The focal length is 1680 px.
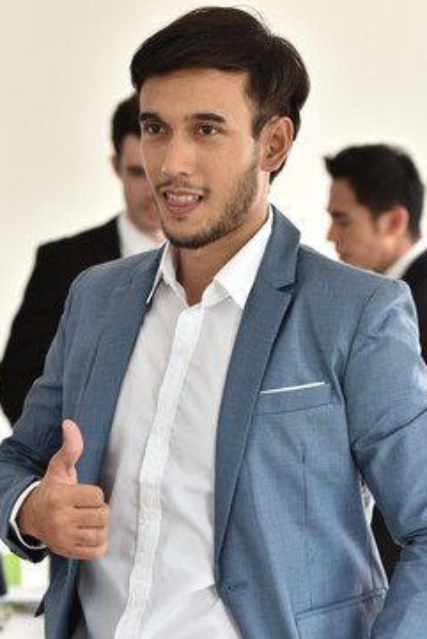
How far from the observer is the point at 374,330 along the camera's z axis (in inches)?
71.6

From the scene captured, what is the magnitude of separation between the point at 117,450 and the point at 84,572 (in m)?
0.15

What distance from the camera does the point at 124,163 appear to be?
3.93 meters

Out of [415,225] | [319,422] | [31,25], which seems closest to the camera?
[319,422]

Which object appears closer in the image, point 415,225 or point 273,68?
point 273,68

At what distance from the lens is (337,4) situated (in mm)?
6361

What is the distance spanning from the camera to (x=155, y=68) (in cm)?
191

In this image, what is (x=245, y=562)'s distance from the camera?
1.81 metres

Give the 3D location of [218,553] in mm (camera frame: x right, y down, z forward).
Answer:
(6, 254, 1819)

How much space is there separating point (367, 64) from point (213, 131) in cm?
460

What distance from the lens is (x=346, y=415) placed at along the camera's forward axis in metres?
1.82

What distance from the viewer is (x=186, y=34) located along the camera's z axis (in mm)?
1881

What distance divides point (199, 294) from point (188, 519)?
0.28 m

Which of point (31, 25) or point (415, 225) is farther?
point (31, 25)

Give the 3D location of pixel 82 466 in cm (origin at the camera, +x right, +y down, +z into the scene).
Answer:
(-15, 17, 195)

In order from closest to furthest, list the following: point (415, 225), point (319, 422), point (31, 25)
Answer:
1. point (319, 422)
2. point (415, 225)
3. point (31, 25)

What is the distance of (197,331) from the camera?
76.7 inches

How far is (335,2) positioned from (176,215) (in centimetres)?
462

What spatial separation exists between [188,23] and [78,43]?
452 cm

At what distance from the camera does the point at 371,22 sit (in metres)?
6.36

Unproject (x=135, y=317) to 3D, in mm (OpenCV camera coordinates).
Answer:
(-93, -2, 2004)

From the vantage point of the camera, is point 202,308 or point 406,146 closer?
point 202,308

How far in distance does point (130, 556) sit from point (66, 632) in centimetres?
13
